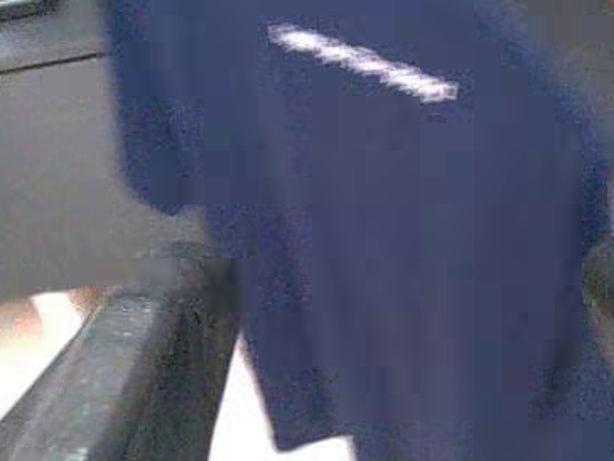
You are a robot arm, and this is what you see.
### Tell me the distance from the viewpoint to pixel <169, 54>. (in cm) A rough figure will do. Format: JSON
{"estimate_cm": 46}

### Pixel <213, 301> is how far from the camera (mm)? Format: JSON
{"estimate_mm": 89}

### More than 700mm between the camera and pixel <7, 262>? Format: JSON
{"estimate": true}

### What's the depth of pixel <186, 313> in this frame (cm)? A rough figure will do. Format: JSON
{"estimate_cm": 8}

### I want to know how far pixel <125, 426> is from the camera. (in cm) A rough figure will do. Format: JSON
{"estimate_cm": 6}

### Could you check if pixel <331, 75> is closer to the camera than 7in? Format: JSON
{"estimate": false}

